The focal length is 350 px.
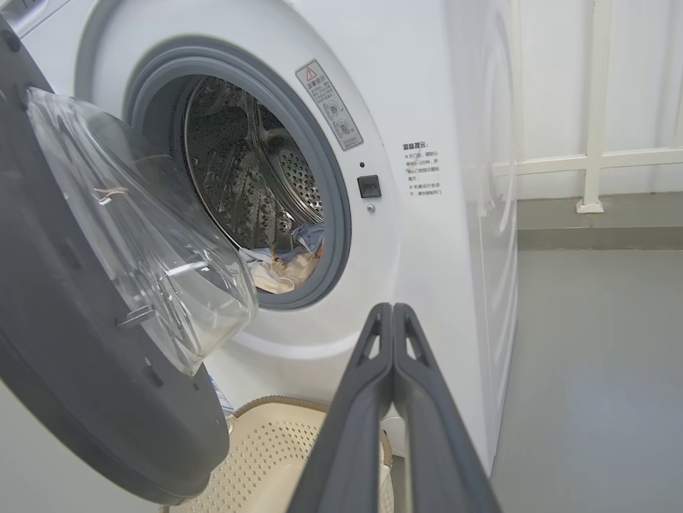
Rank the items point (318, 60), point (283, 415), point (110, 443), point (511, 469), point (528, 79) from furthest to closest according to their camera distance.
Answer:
point (528, 79) → point (283, 415) → point (511, 469) → point (318, 60) → point (110, 443)

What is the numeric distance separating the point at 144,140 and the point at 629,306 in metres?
0.928

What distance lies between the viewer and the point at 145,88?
15.71 inches

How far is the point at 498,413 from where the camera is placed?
48.9 centimetres

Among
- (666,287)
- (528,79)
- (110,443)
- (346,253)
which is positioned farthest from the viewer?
(528,79)

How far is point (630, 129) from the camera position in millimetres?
787

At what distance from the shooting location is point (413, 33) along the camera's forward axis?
0.790 feet

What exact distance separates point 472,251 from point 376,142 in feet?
0.440

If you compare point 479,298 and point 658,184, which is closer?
point 479,298

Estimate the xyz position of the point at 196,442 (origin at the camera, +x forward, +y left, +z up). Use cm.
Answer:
(22.4, 9.0, -11.5)

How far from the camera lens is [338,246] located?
39.0 centimetres

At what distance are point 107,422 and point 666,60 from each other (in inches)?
44.97

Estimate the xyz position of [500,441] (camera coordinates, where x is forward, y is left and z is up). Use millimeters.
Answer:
(514, -248, -290)

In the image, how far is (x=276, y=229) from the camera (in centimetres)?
63.0

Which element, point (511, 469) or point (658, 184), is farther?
point (658, 184)

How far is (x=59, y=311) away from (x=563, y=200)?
113.6 cm

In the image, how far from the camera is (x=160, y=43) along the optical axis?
0.359 meters

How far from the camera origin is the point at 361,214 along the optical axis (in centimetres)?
35.9

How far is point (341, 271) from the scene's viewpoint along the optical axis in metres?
0.413

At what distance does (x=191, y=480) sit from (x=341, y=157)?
277 millimetres

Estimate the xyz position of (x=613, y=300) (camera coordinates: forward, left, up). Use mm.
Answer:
(704, -608, -99)

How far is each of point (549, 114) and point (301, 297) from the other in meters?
0.827
